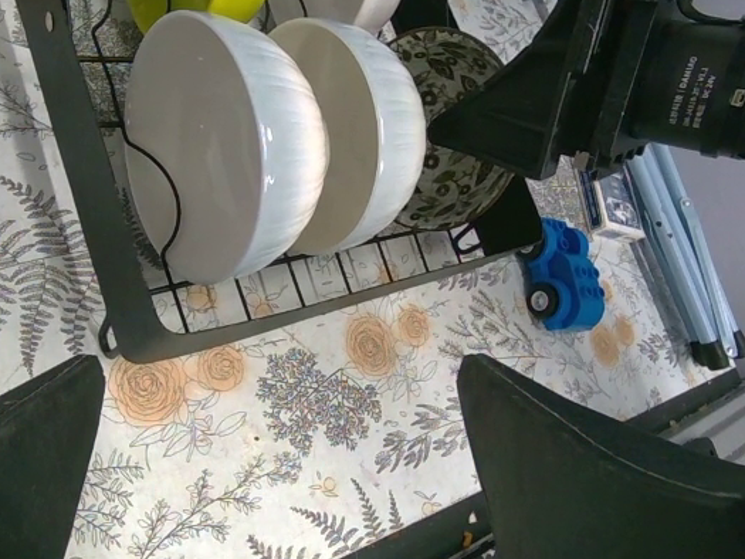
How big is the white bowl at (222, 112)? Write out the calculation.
Real size ≈ 10.7 cm
Opposite edges: (190, 11), (267, 262)
Size in pixels = sqrt((267 - 190)^2 + (262 - 11)^2) = 263 px
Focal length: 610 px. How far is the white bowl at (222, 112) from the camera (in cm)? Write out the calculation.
Distance = focal length * real size / size in pixels = 610 * 10.7 / 263 = 24.8 cm
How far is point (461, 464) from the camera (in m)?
0.395
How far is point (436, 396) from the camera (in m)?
0.403
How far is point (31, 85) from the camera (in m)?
0.318
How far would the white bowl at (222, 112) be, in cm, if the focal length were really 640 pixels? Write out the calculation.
Distance = focal length * real size / size in pixels = 640 * 10.7 / 263 = 26.0 cm
